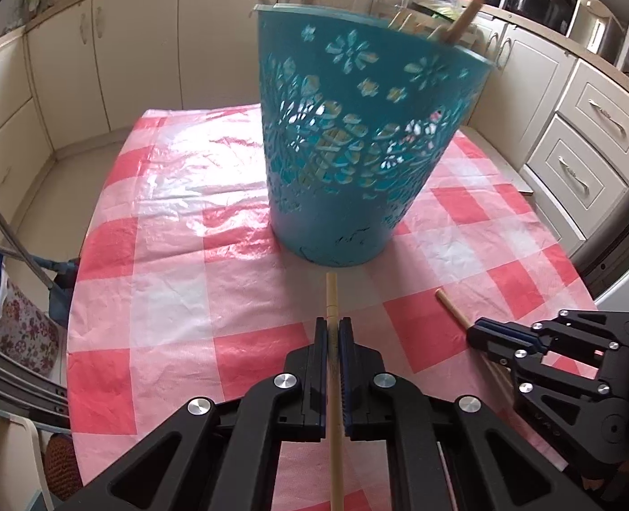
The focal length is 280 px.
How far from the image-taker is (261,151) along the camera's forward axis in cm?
27.4

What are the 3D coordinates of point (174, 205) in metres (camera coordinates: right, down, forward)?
(-0.119, -0.042, 0.210)

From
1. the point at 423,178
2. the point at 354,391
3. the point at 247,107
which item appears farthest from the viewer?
the point at 247,107

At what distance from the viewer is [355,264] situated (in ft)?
0.658

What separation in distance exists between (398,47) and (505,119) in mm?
1006

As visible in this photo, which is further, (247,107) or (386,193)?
(247,107)

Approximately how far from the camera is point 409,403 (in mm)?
62

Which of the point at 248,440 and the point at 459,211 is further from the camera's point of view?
the point at 459,211

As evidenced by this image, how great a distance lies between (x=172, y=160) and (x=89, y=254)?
128 millimetres

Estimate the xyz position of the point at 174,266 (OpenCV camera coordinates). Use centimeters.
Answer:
(-9.9, 0.8, 17.8)

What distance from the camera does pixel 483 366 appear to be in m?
0.160

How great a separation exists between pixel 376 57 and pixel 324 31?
0.070 ft

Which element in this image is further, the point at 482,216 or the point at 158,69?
the point at 158,69

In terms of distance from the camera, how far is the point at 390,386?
0.070 meters

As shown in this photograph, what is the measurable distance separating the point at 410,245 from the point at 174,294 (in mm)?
185

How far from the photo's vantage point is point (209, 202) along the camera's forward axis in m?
0.219

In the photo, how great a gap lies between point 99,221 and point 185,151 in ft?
0.387

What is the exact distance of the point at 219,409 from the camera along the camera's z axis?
6.6 cm

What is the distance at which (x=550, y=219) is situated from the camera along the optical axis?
62.2cm

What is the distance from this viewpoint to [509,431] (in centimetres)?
4.5

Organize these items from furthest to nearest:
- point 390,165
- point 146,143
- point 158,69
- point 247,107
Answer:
point 158,69, point 247,107, point 146,143, point 390,165

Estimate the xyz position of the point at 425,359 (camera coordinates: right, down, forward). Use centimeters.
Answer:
(7.2, 6.8, 16.2)

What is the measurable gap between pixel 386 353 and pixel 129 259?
0.192m
